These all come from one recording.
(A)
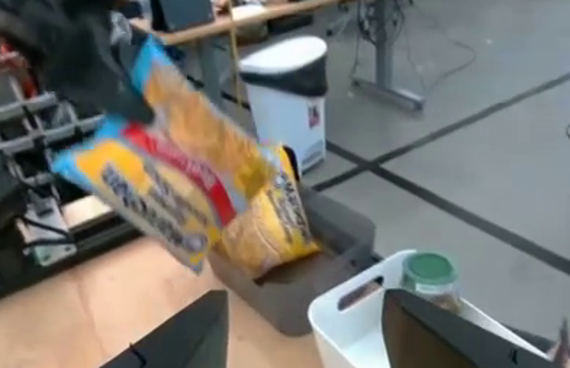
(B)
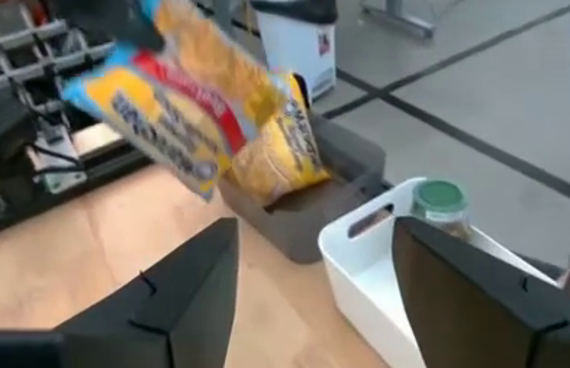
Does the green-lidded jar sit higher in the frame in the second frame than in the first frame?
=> yes
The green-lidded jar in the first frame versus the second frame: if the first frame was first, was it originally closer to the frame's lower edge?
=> yes
